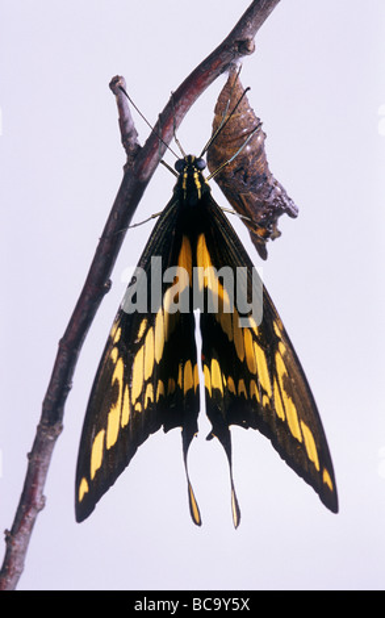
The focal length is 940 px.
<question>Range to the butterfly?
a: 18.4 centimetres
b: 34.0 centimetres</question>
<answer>a</answer>
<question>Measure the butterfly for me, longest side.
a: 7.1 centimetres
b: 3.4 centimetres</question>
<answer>a</answer>
